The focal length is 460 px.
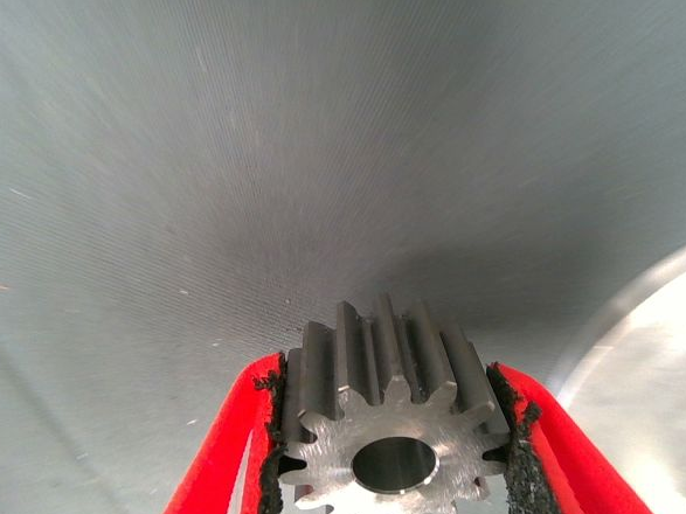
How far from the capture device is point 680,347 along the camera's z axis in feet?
0.390

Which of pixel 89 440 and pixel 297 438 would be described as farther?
pixel 89 440

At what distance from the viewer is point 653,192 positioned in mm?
99

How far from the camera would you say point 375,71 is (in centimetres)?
8.6

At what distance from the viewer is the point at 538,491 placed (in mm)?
69

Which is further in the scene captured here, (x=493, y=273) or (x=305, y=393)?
(x=493, y=273)

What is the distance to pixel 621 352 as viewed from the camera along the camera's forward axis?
12.0 centimetres

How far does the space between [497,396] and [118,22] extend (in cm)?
9.6

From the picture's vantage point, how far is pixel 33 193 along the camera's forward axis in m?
0.098

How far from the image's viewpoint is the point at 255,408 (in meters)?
0.077

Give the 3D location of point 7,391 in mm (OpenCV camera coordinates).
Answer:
(-98, 40, 131)

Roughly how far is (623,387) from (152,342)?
0.132 meters

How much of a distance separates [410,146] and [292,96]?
26mm

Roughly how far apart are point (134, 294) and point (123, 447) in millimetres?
65

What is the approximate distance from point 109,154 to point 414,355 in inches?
2.89

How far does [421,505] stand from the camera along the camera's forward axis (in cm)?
8.5

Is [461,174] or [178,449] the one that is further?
[178,449]

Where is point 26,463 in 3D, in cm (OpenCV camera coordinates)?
(-10.6, 6.9, 14.9)

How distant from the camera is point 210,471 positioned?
0.064 metres

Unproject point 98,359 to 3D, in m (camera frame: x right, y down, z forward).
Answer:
(-0.067, 0.028, 0.124)

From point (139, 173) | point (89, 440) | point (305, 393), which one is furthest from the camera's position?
point (89, 440)

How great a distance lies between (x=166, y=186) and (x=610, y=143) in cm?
9.4

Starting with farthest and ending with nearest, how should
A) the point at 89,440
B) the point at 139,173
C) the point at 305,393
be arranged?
the point at 89,440, the point at 139,173, the point at 305,393
